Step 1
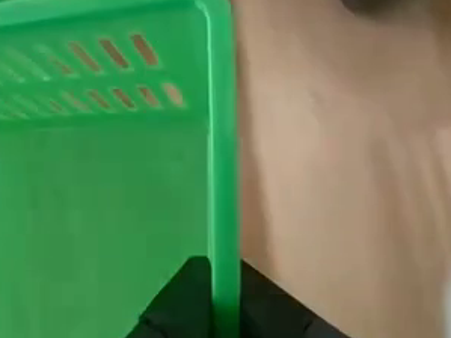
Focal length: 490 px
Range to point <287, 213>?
0.237 metres, roughly.
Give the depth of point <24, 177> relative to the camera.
Point <24, 177> sits about 0.176 metres away.
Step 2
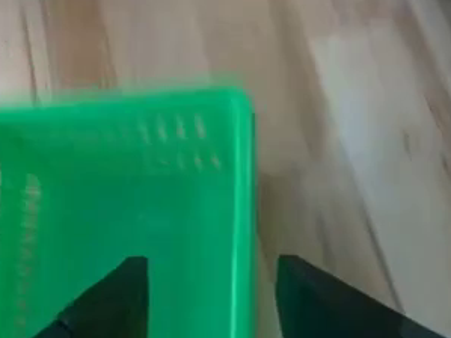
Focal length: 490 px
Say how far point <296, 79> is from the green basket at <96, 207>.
Estimated: 0.108 metres.
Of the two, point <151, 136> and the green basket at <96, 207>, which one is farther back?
I'd go with the green basket at <96, 207>.
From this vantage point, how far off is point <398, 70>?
0.216 metres, roughly.
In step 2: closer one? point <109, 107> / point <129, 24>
Point <109, 107>, by the look of it.
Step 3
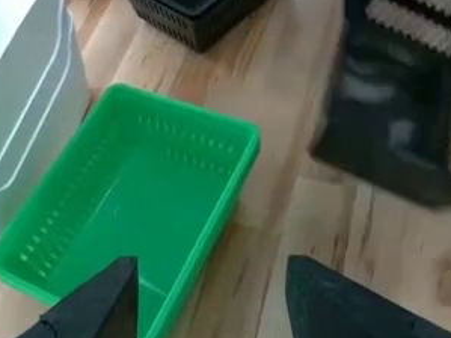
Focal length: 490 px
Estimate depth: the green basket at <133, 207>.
Close to 0.367 metres.
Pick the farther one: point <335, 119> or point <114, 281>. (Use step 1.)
It would be point <335, 119>.
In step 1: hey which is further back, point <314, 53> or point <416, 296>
Point <314, 53> is further away.
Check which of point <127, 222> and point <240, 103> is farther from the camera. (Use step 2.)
It would be point <127, 222>.
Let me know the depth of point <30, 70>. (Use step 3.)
The camera is 0.330 metres from point <30, 70>.
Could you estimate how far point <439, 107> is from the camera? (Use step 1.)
Its depth is about 0.239 metres.
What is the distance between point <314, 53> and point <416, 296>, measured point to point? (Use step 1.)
Roughly 0.127 metres in a straight line.
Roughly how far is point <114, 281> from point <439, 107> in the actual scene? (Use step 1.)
It comes to 0.170 metres.
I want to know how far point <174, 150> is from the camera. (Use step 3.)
Roughly 0.374 metres.
